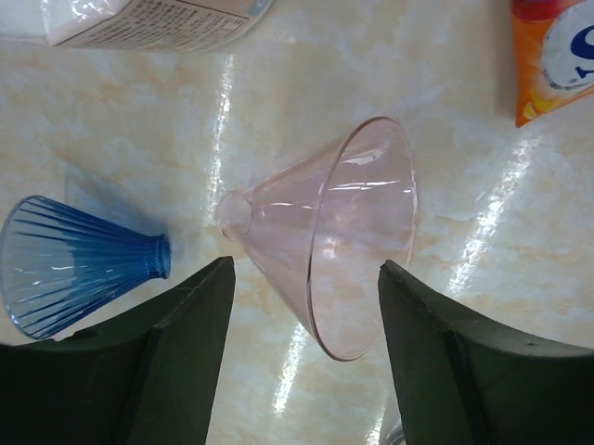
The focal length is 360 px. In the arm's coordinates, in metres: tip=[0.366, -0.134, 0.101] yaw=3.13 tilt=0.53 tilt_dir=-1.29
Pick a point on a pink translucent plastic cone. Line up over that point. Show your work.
Pink translucent plastic cone: pixel (320, 226)
Going straight down, the gripper lands at: (328, 205)
Error right in the picture ≈ -0.005 m
Error up in the picture ≈ -0.015 m
Picture right, in the arm's axes = (cos(yaw), sin(yaw)) = (cos(3.13), sin(3.13)) = (-1.000, 0.012)
Picture up, in the arm's axes = (-sin(yaw), cos(yaw)) = (-0.012, -1.000)
Move = error right * picture right + error up * picture up = -0.005 * (-1.000, 0.012) + (-0.015) * (-0.012, -1.000) = (0.005, 0.015) m
Target = tip + move = (0.366, -0.134) + (0.005, 0.015) = (0.371, -0.119) m
Length of the move = sqrt(0.005^2 + 0.015^2) = 0.016 m
Lined up to begin with (within 0.02 m)? 0.016 < 0.02, so yes
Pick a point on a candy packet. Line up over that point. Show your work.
Candy packet: pixel (553, 30)
Going straight down, the gripper lands at: (328, 205)
Error right in the picture ≈ 0.091 m
Error up in the picture ≈ 0.089 m
Picture right, in the arm's axes = (cos(yaw), sin(yaw)) = (cos(3.13), sin(3.13)) = (-1.000, 0.012)
Picture up, in the arm's axes = (-sin(yaw), cos(yaw)) = (-0.012, -1.000)
Move = error right * picture right + error up * picture up = 0.091 * (-1.000, 0.012) + 0.089 * (-0.012, -1.000) = (-0.092, -0.088) m
Target = tip + move = (0.366, -0.134) + (-0.092, -0.088) = (0.274, -0.222) m
Length of the move = sqrt((-0.092)^2 + (-0.088)^2) = 0.127 m
Lined up to begin with (within 0.02 m)? 0.127 >= 0.02, so no
